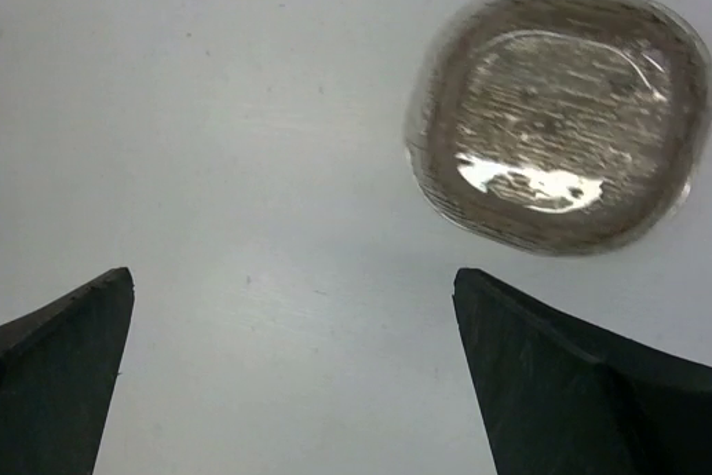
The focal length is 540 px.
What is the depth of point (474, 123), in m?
0.332
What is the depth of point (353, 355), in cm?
38.5
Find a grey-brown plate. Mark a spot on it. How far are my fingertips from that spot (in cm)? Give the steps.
Where the fingertips would meet: at (290, 285), depth ≈ 14.9 cm
Grey-brown plate: at (561, 108), depth ≈ 31.1 cm
Forward = object depth − fingertip depth = 31.1 − 14.9 = 16.2 cm
Right of the fingertips ≈ 15.4 cm
Down from the fingertips ≈ -7.7 cm
Distance = √(forward² + right² + down²) = √(16.2² + 15.4² + (-7.7)²) = 23.6 cm
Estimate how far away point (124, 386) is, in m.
0.488
